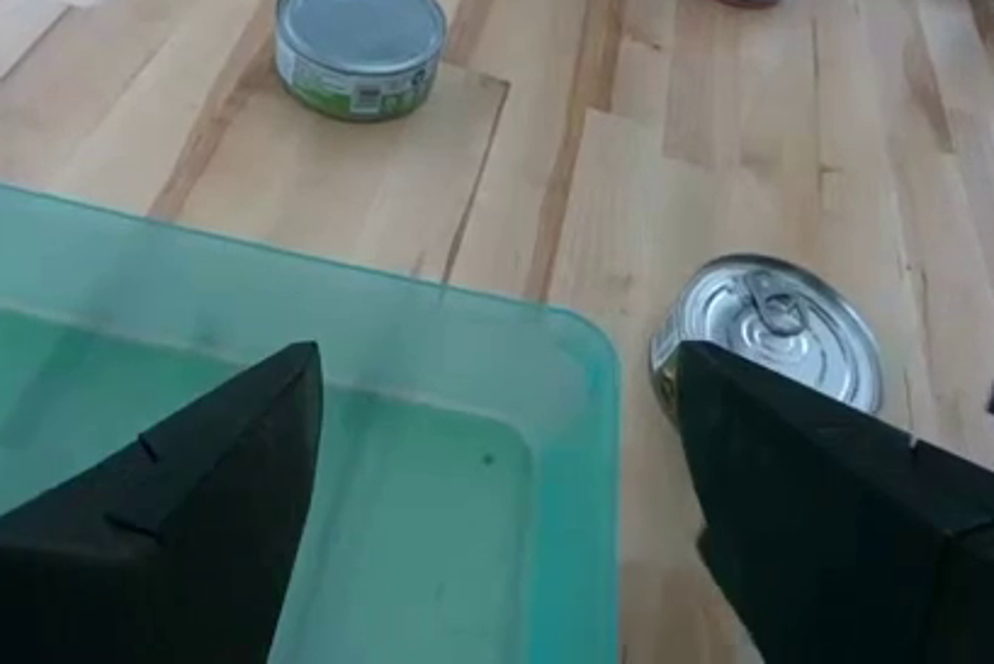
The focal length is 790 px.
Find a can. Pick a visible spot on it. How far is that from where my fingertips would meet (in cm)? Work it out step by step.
Where the fingertips would meet: at (507, 371), depth ≈ 11.0 cm
Can: at (360, 20), depth ≈ 39.0 cm
Ahead = object depth − fingertip depth = 39.0 − 11.0 = 28.0 cm
Right of the fingertips ≈ -4.7 cm
Down from the fingertips ≈ -12.5 cm
Total distance = √(ahead² + right² + down²) = √(28.0² + (-4.7)² + (-12.5)²) = 31.0 cm
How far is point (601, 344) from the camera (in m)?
0.25
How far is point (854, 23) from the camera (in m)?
0.54
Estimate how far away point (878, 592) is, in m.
0.07
